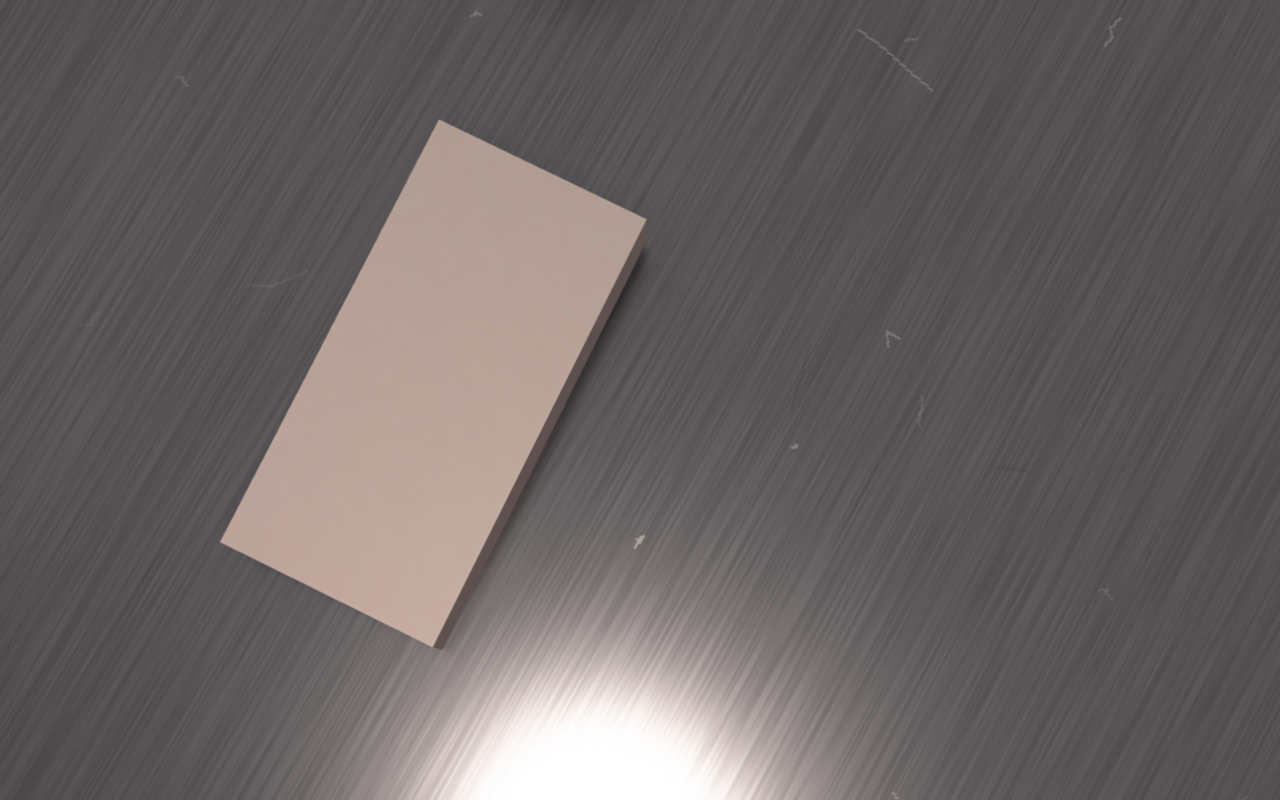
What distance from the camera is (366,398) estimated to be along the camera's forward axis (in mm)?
451

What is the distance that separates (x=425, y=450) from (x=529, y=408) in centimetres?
2.4

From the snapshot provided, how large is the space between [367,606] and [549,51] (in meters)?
0.136

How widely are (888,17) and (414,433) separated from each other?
0.148 meters

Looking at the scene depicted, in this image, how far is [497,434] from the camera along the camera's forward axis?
1.477 ft

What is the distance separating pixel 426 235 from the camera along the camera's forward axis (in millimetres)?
456

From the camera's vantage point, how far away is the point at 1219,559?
0.473m

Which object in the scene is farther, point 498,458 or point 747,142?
point 747,142

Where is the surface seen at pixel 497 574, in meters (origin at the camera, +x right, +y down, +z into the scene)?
(-0.032, 0.039, 0.471)

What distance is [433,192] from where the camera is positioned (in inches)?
18.00

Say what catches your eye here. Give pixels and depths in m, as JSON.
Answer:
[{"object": "block", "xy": [438, 385], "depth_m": 0.451}]

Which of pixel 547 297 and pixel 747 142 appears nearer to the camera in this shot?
pixel 547 297

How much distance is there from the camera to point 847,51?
489 mm

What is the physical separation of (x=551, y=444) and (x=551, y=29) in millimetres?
97

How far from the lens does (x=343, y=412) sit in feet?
1.478

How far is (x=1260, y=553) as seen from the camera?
18.65 inches

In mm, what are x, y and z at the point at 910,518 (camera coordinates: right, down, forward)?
(61, 27, 474)
